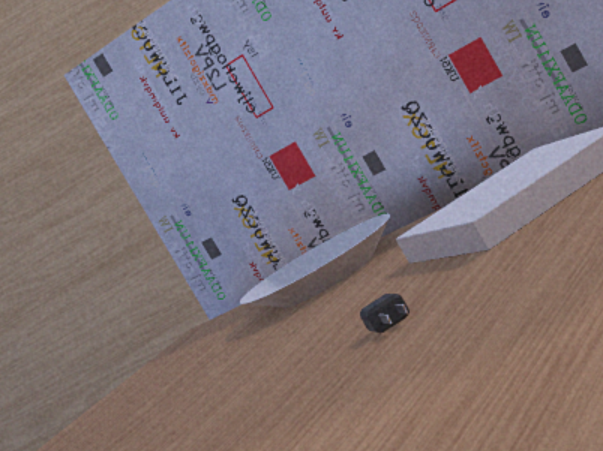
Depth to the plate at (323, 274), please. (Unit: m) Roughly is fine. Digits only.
1.09
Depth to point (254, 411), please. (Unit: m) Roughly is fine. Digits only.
0.80
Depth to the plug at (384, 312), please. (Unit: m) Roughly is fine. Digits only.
0.80
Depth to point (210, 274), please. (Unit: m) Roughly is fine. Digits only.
1.43
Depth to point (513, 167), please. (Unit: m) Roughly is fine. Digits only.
1.01
